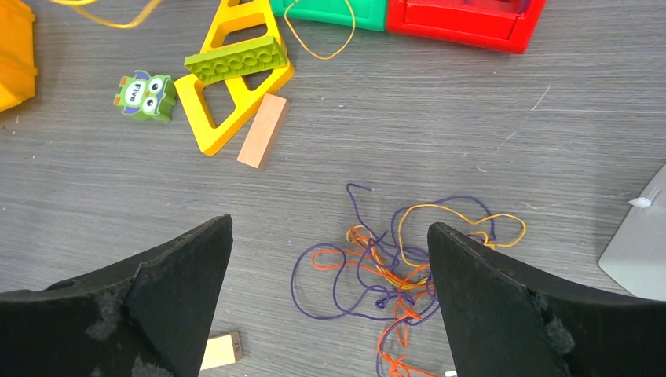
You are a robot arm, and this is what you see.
Relative to my fingers, the green brick seen at (255, 55) is on my left.
Projected onto the approach axis, the distance from the fingertips to the green brick seen at (255, 55) comes to 22.5 cm.
Compared with the fingertips, the owl block seen at (146, 96) sits off to the side by 20.8 cm left.
